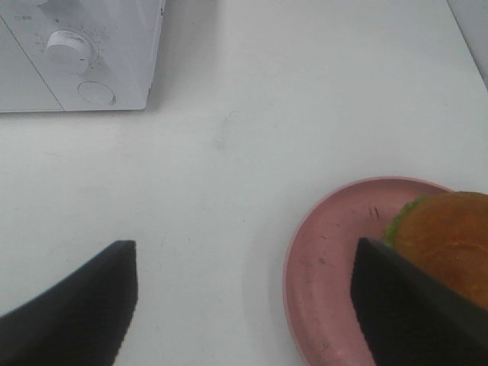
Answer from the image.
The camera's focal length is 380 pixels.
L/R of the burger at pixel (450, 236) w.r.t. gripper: Right.
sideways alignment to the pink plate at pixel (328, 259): Right by 81 millimeters.
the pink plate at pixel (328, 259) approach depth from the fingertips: 194 millimeters.
